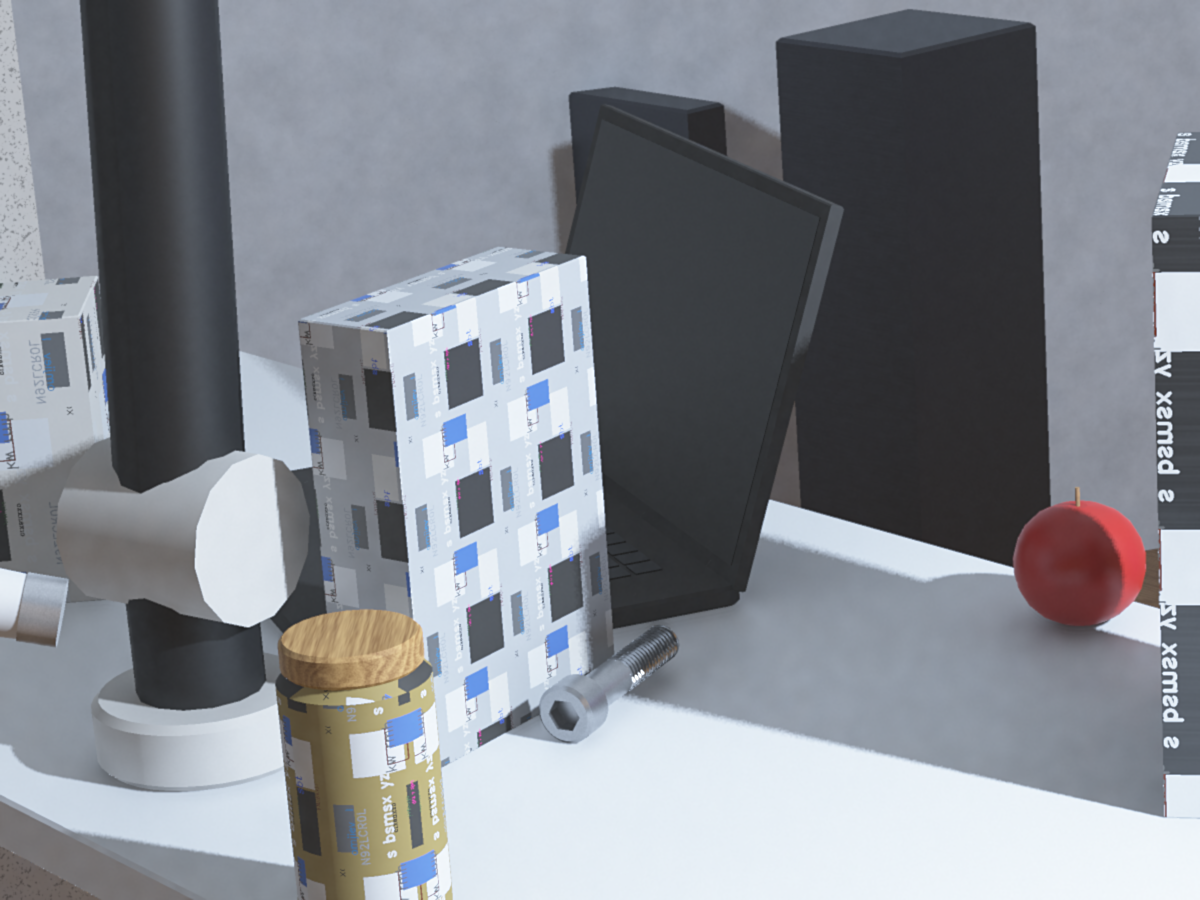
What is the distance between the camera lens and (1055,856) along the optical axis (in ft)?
4.84

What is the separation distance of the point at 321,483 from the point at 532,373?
12.3cm

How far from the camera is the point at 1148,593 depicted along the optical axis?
14.151 feet

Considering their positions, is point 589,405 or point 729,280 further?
point 729,280

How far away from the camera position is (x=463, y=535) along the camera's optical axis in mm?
1615

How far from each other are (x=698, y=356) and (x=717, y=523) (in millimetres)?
112

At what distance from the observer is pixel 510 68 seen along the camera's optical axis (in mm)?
4052

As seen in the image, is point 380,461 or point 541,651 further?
point 541,651

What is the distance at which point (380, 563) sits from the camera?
159.5cm

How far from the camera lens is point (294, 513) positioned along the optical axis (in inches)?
64.20

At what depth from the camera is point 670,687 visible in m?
1.71

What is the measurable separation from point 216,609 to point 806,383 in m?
1.83

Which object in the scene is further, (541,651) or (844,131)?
(844,131)

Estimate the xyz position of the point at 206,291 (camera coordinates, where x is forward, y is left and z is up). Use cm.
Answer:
(158.0, 19.0, 7.6)

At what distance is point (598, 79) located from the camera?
408.7 centimetres

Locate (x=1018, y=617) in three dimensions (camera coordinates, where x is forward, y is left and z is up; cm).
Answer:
(177.2, -22.6, -9.0)

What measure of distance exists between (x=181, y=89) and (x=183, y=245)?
7.5cm
